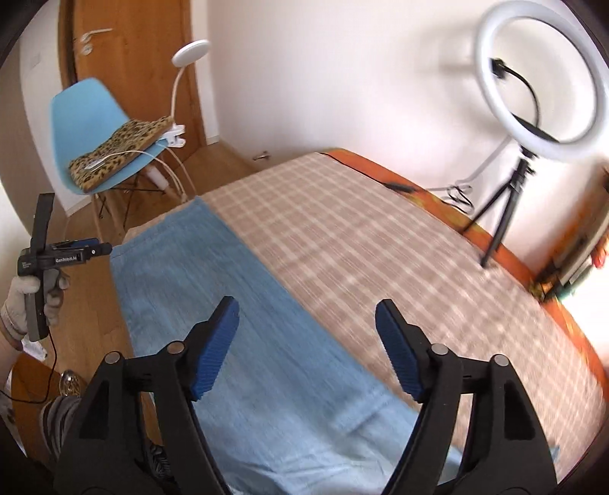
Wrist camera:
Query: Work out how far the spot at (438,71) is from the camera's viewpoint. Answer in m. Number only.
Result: 0.336
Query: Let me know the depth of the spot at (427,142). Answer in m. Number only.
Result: 0.460
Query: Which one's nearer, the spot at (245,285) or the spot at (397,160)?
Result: spot at (245,285)
